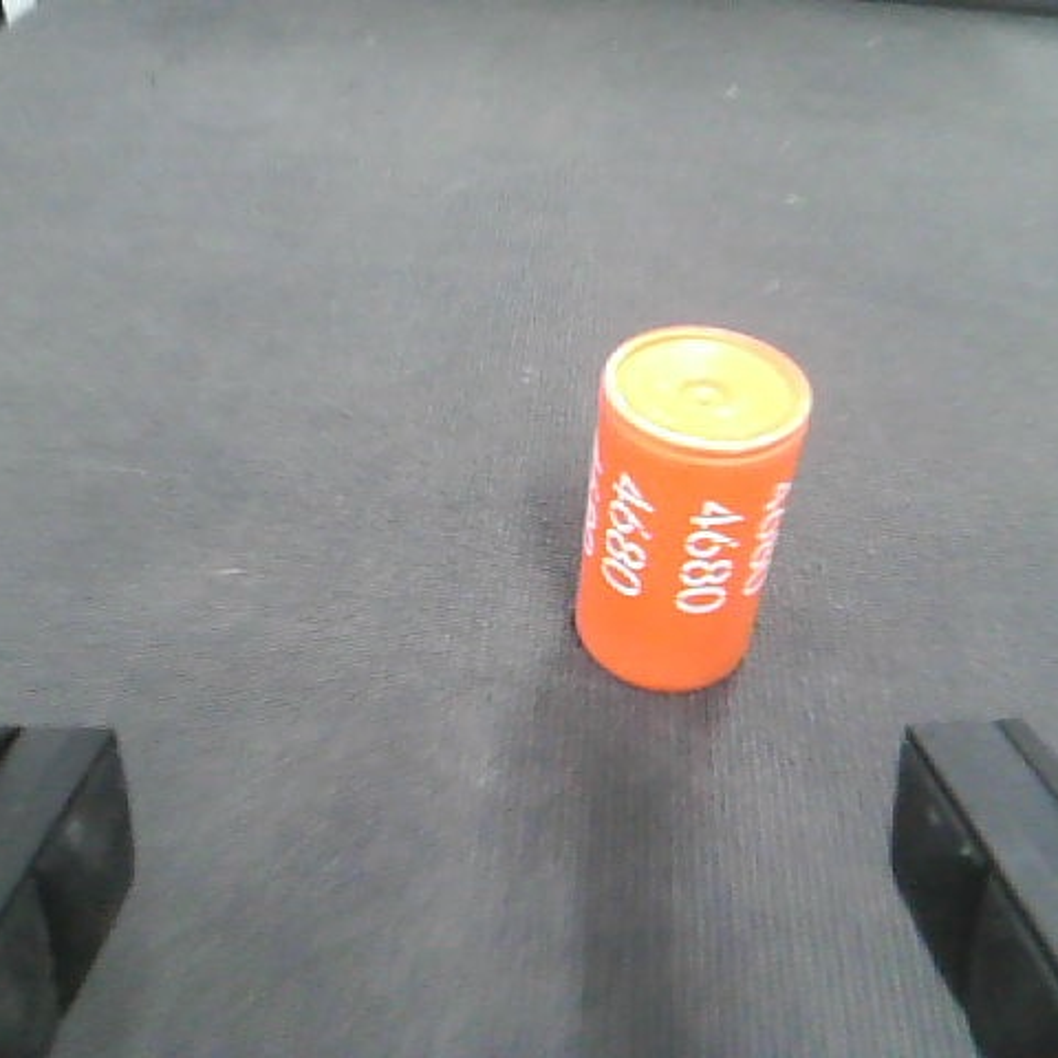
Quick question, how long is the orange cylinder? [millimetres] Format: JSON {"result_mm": 88}
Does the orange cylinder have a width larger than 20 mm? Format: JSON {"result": true}
